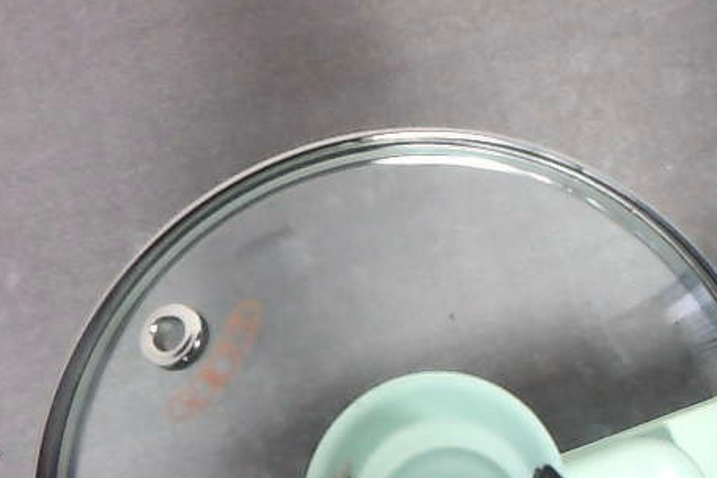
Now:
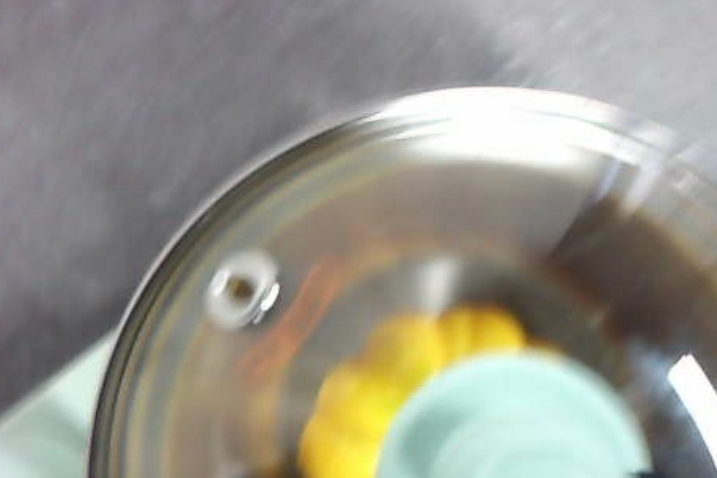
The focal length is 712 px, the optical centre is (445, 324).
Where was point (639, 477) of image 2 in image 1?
on the gripper
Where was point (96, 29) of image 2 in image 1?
[680, 197]
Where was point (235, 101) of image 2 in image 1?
out of view
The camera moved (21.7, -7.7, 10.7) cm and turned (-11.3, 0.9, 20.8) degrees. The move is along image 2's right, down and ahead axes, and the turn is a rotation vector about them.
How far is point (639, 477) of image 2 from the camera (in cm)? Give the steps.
Same point in image 1: it moves with the camera, so can't triangulate
Estimated depth ~ 11.5 cm
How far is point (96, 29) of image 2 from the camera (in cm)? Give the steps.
Same point in image 1: (680, 197)
Lens distortion: small
Without the rotation = (680, 197) rotated by (11.3, -0.9, -20.8) degrees = (593, -32)
Shift in x = 593 - 96 = 497 px
Pixels from centre = 593 - 445 = 148 px
Depth = (focal length * move right - pixels from centre * move ahead) / shift = (712 * 21.7 - 148 * 10.7) / 497 = (15450.4 - 1583.6) / 497 = 13866.8 / 497 = 27.9 cm
